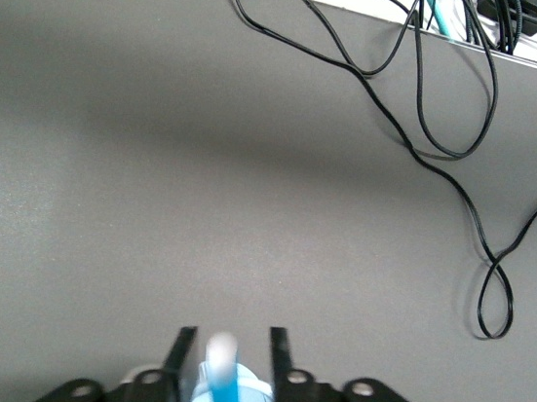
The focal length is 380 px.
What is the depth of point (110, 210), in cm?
30.8
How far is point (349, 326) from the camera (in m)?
0.327
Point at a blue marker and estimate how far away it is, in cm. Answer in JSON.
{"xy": [222, 346], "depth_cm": 29.5}
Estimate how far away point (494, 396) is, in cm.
34.0
